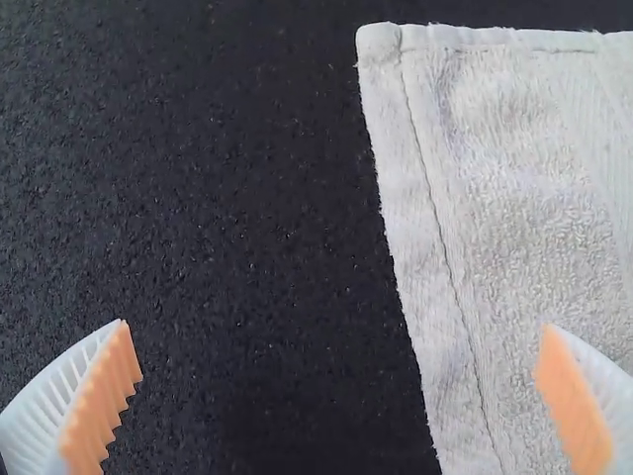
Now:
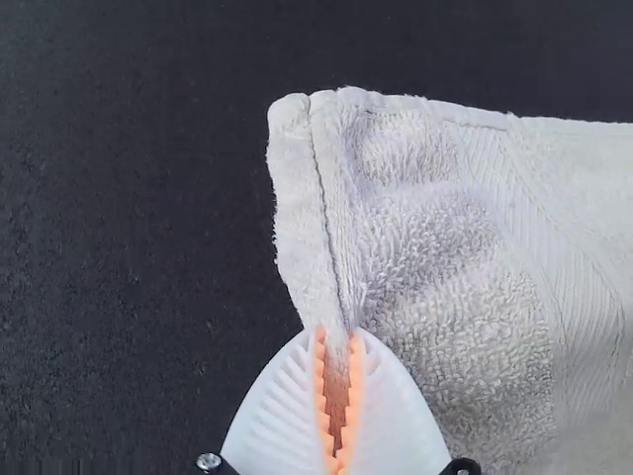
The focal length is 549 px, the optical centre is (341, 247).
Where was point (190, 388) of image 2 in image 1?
[245, 435]
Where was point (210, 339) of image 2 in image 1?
[280, 370]
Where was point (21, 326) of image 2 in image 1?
[19, 319]
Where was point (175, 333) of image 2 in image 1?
[231, 357]
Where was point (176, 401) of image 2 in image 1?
[223, 451]
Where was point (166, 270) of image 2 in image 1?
[226, 266]
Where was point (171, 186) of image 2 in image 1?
[243, 150]
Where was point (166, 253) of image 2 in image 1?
[228, 242]
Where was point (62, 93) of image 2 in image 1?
[109, 26]
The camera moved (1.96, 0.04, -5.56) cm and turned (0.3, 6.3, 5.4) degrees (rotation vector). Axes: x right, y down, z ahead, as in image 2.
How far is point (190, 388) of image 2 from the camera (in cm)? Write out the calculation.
Match in image 1: (245, 435)
Lens distortion: too large to triangulate
Depth by eye ≈ 17.7 cm
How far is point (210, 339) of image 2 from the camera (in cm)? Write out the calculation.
Match in image 1: (280, 370)
Lens distortion: small
Without the rotation = (280, 370) rotated by (-0.3, -6.3, -5.4) degrees = (230, 383)
Shift in y = 383 - 339 = 44 px
Pixels from centre = 383 - 247 = 136 px
Depth = (focal length × move down - pixels from centre × move ahead) / shift = (549 × 0.04 - 136 × (-5.56)) / 44 = (21.96 - (-756.16)) / 44 = 778.12 / 44 = 17.7 cm
